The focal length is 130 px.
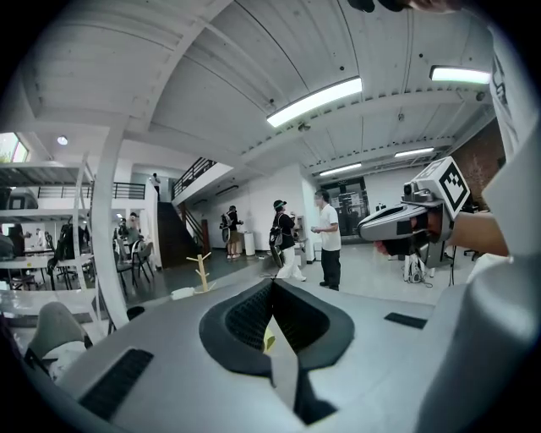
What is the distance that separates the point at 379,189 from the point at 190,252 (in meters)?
7.281

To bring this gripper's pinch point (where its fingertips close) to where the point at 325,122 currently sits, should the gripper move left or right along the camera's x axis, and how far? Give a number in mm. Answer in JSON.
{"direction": "right", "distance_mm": 924}

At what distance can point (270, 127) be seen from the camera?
2036mm

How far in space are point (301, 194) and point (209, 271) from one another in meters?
3.013

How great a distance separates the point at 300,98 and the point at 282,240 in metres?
2.101

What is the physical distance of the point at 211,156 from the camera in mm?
2327

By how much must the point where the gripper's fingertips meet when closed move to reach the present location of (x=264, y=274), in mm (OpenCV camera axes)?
(-172, 1381, 2808)

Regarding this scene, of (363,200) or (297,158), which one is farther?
(363,200)

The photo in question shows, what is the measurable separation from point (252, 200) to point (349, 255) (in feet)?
11.479

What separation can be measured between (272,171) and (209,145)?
2094mm

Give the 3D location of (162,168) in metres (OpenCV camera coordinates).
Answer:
(-6.221, -2.684, 5.790)

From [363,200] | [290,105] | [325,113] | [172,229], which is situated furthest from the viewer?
[363,200]

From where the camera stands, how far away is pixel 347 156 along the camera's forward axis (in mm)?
3276

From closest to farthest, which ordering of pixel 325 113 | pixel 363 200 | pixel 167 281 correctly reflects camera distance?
1. pixel 325 113
2. pixel 167 281
3. pixel 363 200

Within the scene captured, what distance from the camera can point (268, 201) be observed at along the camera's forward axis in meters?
3.927

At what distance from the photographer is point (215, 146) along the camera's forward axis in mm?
2327

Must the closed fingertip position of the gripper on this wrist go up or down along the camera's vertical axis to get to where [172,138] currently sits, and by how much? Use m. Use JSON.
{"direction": "up", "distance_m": 1.341}

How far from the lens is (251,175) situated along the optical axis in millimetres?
4135

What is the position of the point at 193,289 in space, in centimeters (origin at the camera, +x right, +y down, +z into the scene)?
(-108.5, 105.2, 149.0)

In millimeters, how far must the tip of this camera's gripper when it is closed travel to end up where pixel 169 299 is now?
2304

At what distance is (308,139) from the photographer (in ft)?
8.207

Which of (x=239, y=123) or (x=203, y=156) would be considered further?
(x=203, y=156)

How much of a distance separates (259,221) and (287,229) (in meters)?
1.938

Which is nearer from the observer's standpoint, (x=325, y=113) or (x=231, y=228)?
(x=325, y=113)

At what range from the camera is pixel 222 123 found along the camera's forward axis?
1.772 meters

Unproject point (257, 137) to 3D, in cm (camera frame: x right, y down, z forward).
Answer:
(-26.8, -154.6, 229.0)

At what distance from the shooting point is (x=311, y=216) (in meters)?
3.577
